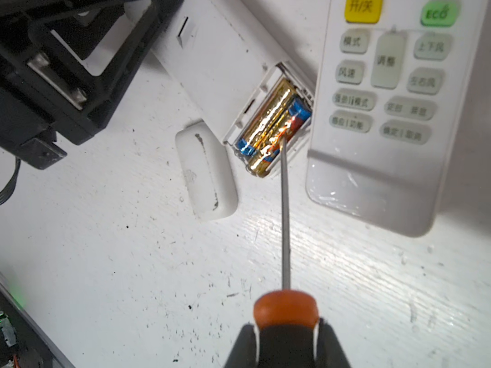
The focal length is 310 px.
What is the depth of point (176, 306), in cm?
22.6
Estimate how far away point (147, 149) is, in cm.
21.4
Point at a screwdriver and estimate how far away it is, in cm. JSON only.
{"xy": [285, 306], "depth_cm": 8.1}
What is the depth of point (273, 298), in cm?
8.4
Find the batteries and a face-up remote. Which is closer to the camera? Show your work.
Batteries: at (271, 122), depth ≈ 14.3 cm
Face-up remote: at (385, 85), depth ≈ 11.0 cm
Comparison: 11.0 < 14.3
Answer: face-up remote
